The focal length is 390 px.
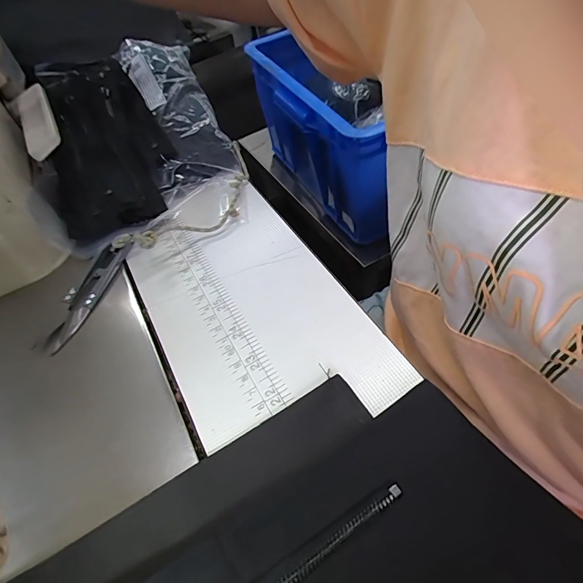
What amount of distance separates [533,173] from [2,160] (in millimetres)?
328

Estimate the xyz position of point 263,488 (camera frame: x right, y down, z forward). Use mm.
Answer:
(-13, 94, 184)

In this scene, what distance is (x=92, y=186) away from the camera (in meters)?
0.309

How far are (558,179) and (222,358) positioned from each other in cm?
19.8

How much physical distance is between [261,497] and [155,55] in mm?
436

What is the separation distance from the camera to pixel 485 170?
19.6cm

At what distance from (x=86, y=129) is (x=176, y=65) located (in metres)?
0.129

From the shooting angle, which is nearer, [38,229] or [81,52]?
[38,229]

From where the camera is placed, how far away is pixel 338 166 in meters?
0.543

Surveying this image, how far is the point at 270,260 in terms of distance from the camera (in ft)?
0.911

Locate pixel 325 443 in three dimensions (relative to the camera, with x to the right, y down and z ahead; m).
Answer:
(0.017, 0.076, 0.194)

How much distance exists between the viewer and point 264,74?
638 millimetres

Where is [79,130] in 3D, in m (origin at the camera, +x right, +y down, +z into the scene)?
(-0.195, -0.148, 0.355)

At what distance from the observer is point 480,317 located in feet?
0.805

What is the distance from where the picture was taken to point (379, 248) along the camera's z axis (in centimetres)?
59.5

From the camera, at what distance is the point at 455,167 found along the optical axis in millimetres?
207

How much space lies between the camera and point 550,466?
263 mm

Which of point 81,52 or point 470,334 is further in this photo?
point 81,52

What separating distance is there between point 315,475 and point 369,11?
292mm

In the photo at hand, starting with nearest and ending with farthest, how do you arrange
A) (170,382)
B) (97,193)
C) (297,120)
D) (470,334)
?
(170,382) < (470,334) < (97,193) < (297,120)

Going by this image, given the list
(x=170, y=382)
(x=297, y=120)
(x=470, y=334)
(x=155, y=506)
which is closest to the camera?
(x=155, y=506)

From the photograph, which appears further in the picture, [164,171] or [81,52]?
[81,52]
